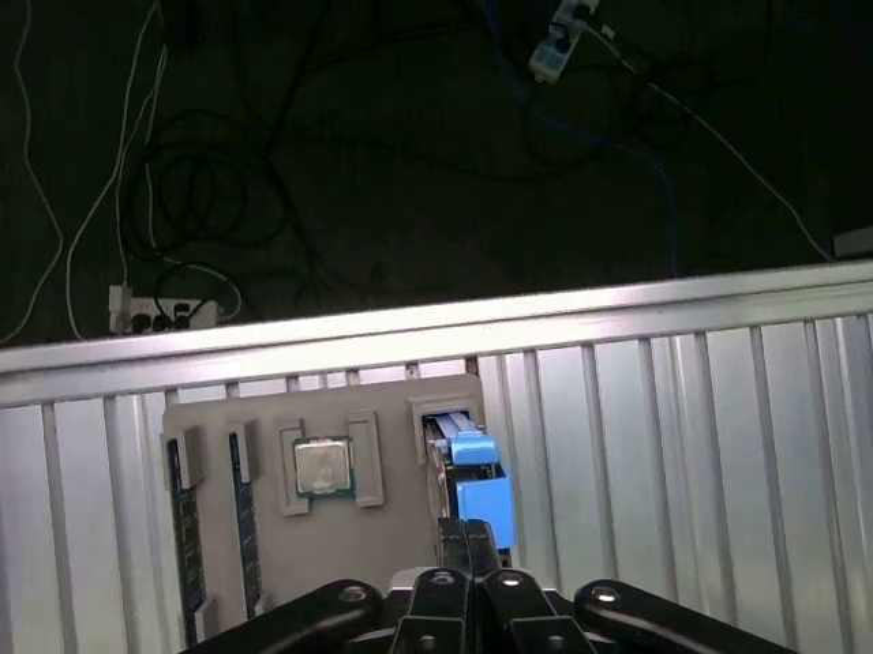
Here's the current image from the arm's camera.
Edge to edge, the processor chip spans 3.4 centimetres.
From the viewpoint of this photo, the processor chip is 33.6 centimetres away.
